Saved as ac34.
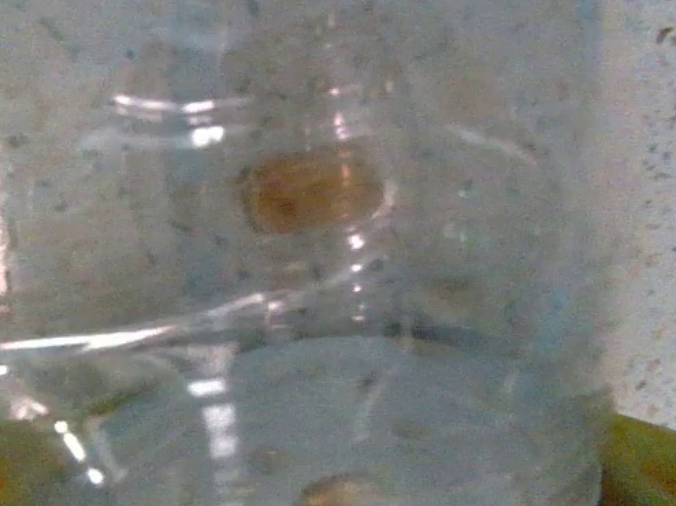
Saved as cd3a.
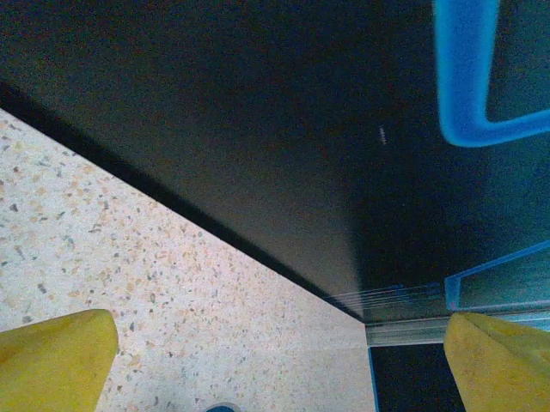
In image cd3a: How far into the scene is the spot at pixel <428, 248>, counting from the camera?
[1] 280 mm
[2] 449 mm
[1]
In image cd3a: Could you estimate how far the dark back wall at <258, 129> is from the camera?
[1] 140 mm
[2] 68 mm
[1]
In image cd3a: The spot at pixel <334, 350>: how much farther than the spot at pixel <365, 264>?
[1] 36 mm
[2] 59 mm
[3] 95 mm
[3]
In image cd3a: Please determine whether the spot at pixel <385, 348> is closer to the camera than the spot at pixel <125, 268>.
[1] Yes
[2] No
[2]
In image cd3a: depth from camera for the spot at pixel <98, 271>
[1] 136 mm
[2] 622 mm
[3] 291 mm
[1]
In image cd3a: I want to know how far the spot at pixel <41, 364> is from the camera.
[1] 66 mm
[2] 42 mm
[1]
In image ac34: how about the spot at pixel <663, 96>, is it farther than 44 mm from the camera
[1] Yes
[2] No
[1]
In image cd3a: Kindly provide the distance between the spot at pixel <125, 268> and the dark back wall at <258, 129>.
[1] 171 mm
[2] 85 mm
[2]
